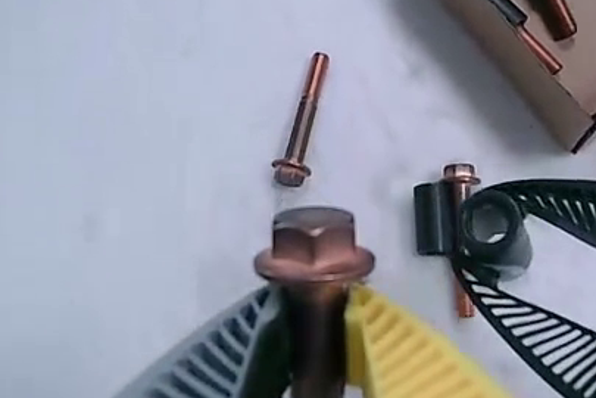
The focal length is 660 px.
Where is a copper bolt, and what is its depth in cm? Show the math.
Position in the image: (290, 171)
Edges: (288, 186), (307, 71)
Apparent span = sqrt((307 - 288)^2 + (186 - 71)^2) = 117 px
True span ≈ 6.3 cm
Distance from the camera = focal length * true span / apparent span = 660 * 6.3 / 117 = 35.5 cm
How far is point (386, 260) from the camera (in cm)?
33.1
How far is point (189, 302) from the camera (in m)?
0.334
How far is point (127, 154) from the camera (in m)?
0.358
